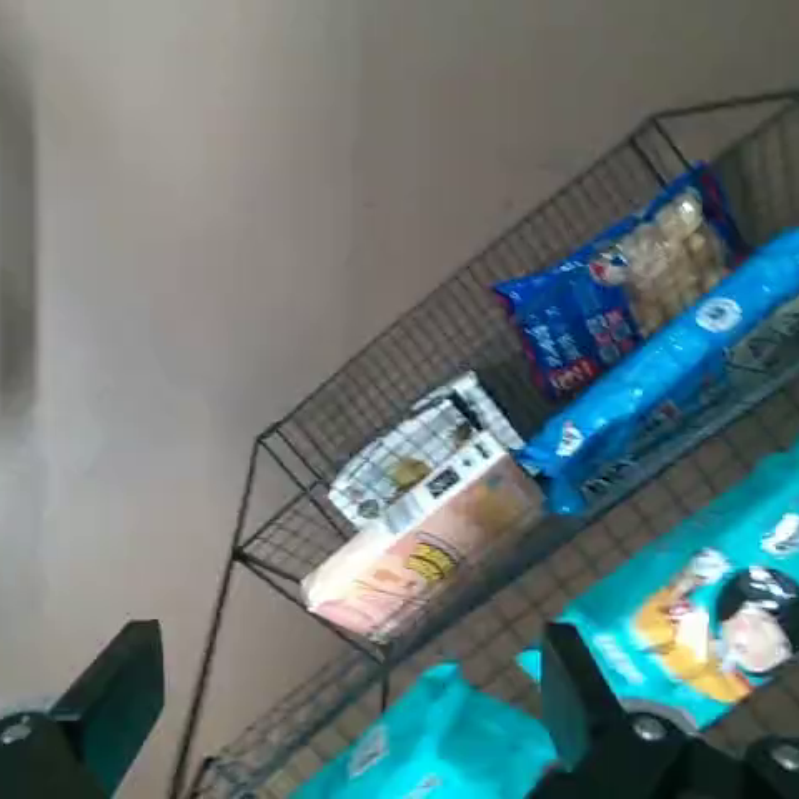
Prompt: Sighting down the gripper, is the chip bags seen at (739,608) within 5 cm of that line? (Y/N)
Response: N

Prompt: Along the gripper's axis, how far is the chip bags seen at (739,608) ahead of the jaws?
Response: roughly 3.8 cm

